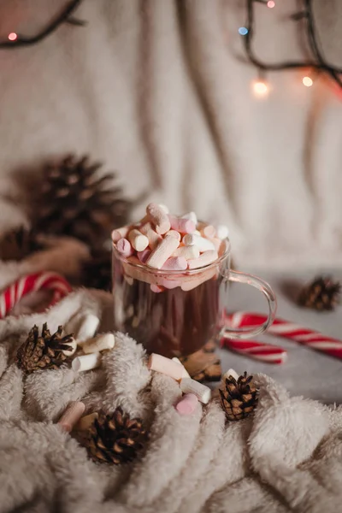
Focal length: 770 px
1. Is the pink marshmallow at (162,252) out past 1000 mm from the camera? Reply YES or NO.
NO.
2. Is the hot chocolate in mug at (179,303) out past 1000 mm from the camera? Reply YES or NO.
NO.
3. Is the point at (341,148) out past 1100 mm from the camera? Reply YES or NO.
NO.
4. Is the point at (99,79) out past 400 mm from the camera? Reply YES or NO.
YES.
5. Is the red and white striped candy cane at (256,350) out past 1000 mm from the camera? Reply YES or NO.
NO.
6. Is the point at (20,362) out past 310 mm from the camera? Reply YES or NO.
YES.
